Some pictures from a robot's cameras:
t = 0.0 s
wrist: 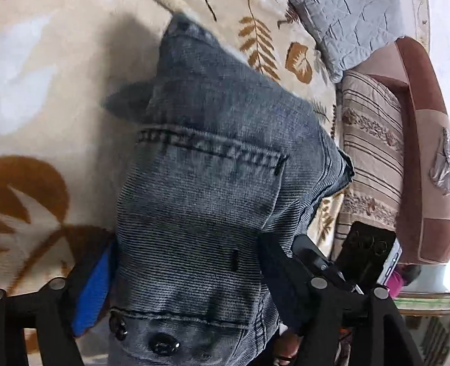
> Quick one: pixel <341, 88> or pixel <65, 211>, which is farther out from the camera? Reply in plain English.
It would be pixel <341, 88>.
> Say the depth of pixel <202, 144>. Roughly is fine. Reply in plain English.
9cm, roughly.
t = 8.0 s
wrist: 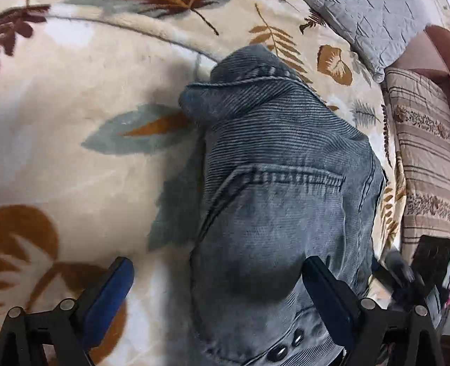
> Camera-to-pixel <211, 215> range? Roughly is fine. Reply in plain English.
I'd say 10cm.
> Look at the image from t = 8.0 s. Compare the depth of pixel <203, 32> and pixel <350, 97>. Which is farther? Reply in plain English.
Pixel <350, 97>, by depth.
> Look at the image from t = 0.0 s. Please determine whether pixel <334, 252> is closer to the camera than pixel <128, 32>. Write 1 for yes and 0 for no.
0
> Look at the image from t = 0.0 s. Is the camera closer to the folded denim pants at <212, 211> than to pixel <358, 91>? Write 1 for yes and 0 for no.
1
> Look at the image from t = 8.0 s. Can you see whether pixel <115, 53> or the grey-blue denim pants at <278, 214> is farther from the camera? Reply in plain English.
The farther one is pixel <115, 53>.
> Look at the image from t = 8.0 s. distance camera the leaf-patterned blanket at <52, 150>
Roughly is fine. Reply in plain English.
Close to 9cm.
